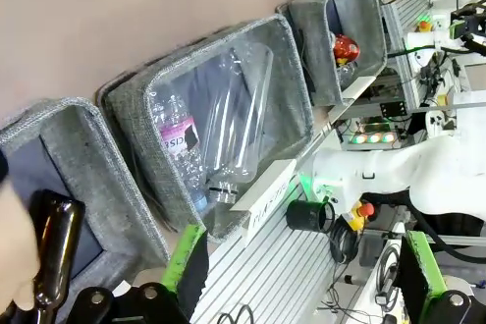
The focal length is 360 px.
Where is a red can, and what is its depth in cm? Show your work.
Pixel: (344, 52)
Edges: (341, 34), (349, 62)
Apparent size = sqrt((349 - 341)^2 + (62 - 34)^2) = 29 px
Actual size ≈ 6.7 cm
Depth = focal length * actual size / apparent size = 360 * 6.7 / 29 = 83.2 cm
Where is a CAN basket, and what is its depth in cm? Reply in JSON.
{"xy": [355, 5], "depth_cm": 82.7}
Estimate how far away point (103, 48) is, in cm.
39.2
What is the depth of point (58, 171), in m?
0.345
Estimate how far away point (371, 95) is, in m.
2.111
